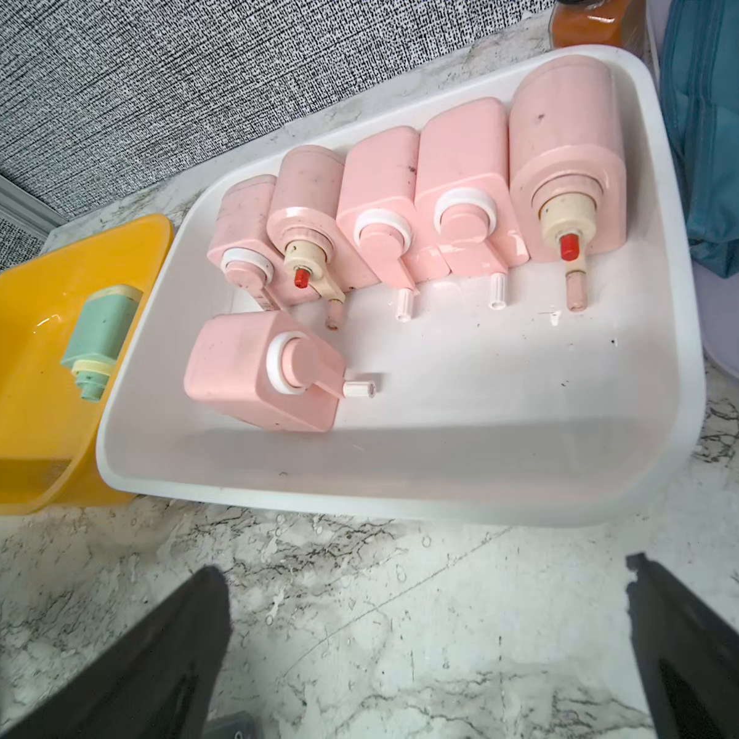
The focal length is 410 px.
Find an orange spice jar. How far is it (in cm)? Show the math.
Position in the image: (578, 29)
Edges: (550, 28), (645, 28)
Size in the image = 645 - 550 = 95 px
Physical size ≈ 5.7 cm
Distance from the camera = focal length * physical size / size in the image = 410 * 5.7 / 95 = 24.6 cm
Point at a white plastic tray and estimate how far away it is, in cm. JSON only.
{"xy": [533, 414], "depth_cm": 23.8}
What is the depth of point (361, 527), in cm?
25.8
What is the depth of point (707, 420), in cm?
20.5
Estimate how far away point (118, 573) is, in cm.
32.8
